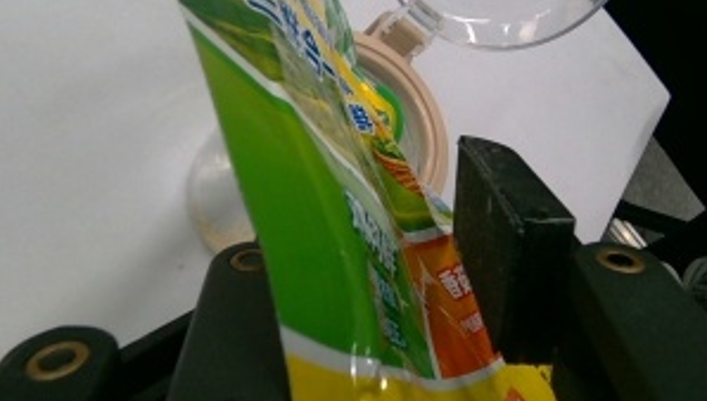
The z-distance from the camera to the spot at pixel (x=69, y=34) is 9 inches.
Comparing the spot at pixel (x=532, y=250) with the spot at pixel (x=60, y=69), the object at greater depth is the spot at pixel (x=60, y=69).
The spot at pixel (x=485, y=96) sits 14 inches from the camera.
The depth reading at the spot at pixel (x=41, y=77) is 9 inches.
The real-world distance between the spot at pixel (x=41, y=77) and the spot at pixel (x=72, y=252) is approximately 3 inches.
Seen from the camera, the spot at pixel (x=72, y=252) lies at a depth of 8 inches.
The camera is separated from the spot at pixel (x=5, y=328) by 8 inches.
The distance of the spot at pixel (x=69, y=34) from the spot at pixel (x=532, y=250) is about 9 inches.
